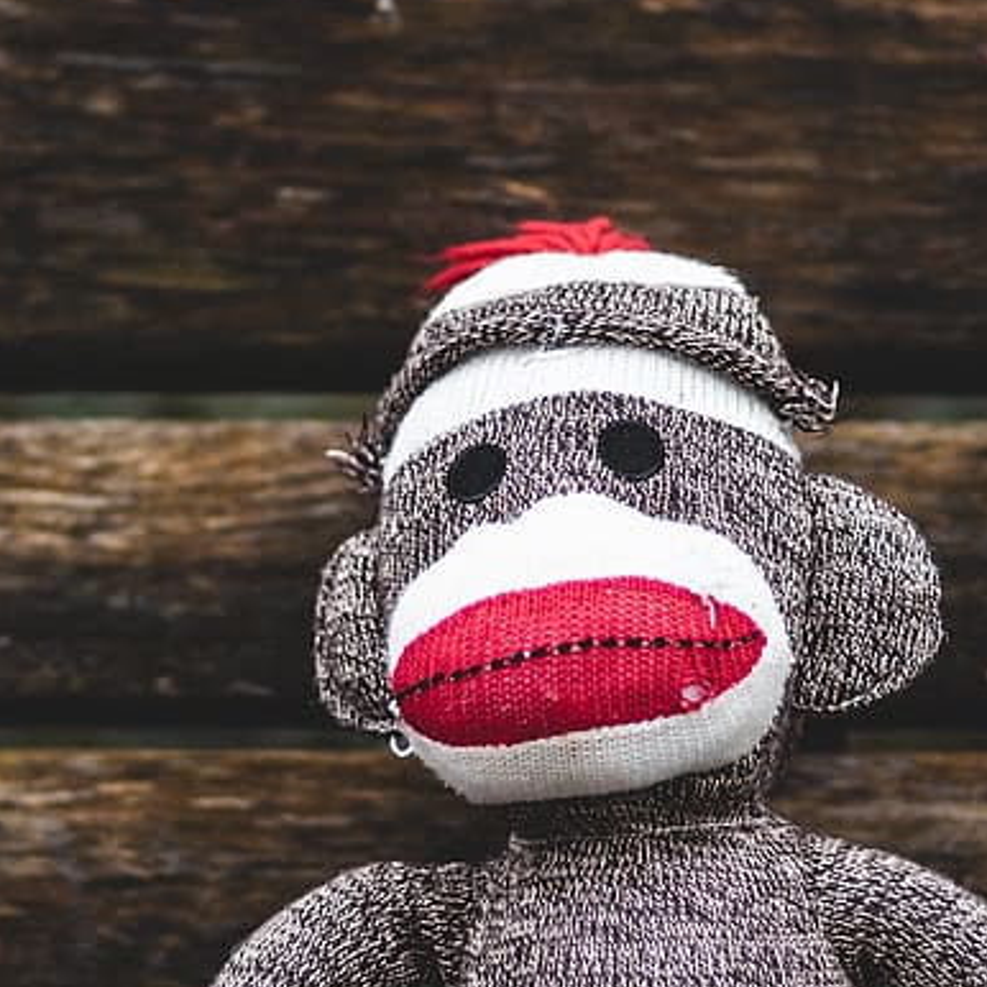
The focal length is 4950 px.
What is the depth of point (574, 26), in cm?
120.3
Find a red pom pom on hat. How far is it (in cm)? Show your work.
Pixel: (530, 249)
Edges: (428, 277), (648, 239)
Apparent span = sqrt((648 - 428)^2 + (277 - 239)^2) = 223 px
True span: about 5.1 cm
Distance = focal length * true span / apparent span = 4950 * 5.1 / 223 = 113.2 cm
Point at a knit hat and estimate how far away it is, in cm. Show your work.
Pixel: (586, 338)
Edges: (407, 349), (829, 384)
Apparent span = sqrt((829 - 407)^2 + (384 - 349)^2) = 423 px
True span: about 9.4 cm
Distance = focal length * true span / apparent span = 4950 * 9.4 / 423 = 110.0 cm
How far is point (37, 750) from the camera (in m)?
1.21
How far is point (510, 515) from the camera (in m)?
1.06
